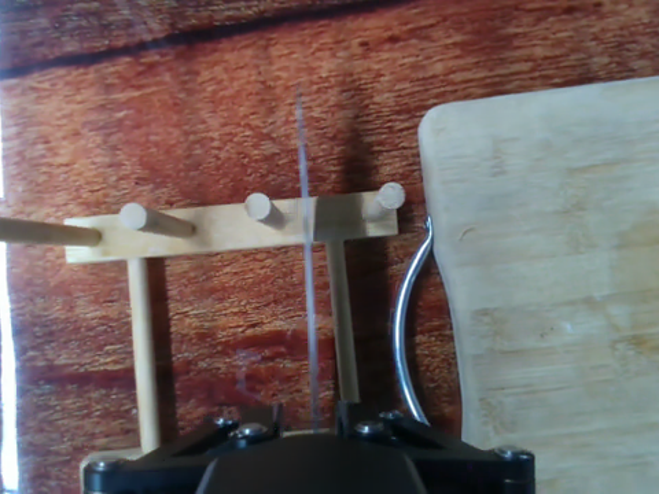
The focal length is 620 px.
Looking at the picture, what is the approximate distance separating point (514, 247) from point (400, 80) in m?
0.100

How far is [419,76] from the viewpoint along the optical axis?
309mm

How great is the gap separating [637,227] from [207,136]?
0.685 ft

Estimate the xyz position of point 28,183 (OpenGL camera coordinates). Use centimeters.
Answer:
(-14.9, 3.2, -30.6)

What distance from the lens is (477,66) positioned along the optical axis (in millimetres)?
309

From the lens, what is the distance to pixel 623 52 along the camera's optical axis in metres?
0.311

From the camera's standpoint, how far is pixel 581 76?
310 millimetres

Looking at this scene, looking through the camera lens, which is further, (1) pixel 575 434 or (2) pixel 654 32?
(2) pixel 654 32

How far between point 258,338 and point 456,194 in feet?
0.386

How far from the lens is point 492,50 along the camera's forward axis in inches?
12.19

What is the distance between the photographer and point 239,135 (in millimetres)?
307

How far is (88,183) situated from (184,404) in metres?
0.119

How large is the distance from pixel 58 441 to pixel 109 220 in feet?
0.363

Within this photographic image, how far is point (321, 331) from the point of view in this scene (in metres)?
0.303

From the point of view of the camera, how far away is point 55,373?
0.993 ft

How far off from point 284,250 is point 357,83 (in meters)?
0.091

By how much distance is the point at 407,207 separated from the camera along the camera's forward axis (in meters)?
0.306

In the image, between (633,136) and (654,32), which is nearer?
(633,136)

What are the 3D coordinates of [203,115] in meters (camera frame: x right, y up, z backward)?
(-0.063, 0.065, -0.308)

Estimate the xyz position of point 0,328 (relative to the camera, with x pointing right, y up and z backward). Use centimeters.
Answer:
(-16.1, -4.0, -30.3)
